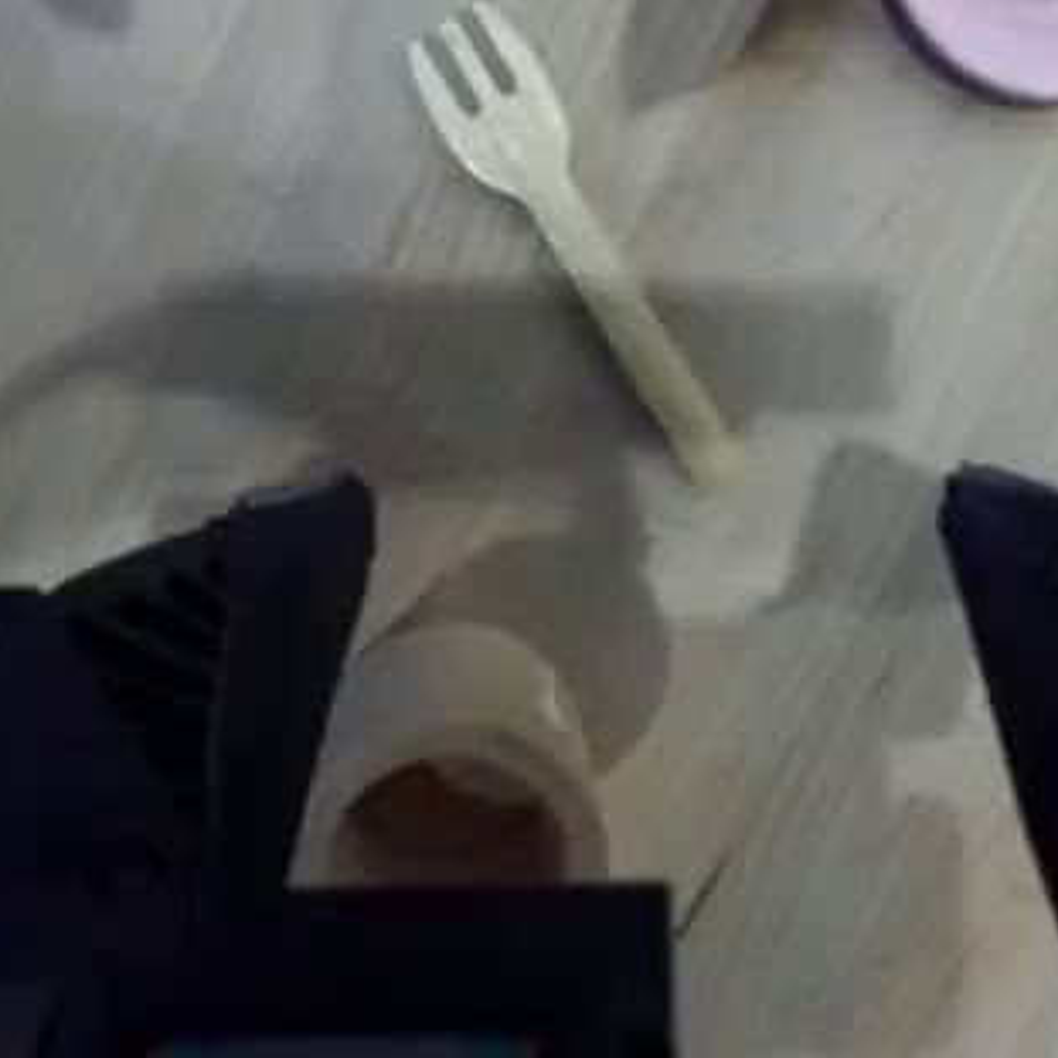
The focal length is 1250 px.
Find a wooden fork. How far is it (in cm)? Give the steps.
Pixel: (505, 137)
Opposite edges: (449, 22), (691, 475)
Size in the image = √((691 − 449)² + (475 − 22)²) = 514 px
Actual size ≈ 10.9 cm
Distance = focal length × actual size ÷ size in the image = 1250 × 10.9 ÷ 514 = 26.5 cm
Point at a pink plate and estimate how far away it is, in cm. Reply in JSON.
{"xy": [1018, 22], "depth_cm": 26.4}
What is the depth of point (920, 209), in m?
0.28
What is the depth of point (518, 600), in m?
0.28
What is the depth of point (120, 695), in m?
0.15
